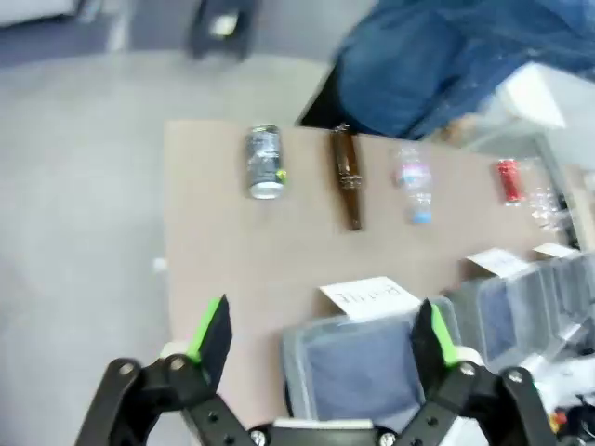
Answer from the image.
I need to know which is nearer the camera, point x=87, y=186 or the tabletop at x=232, y=252.
tabletop at x=232, y=252
I need to know which is nearer the camera, the dark can at x=264, y=163 or the small plastic bottle at x=413, y=181.
dark can
I need to know which is nearer the camera, the brown bottle at x=348, y=177 or point x=285, y=25.
brown bottle at x=348, y=177
I need to know which is nearer the camera, point x=244, y=74 or the grey basket at x=358, y=358.
grey basket at x=358, y=358
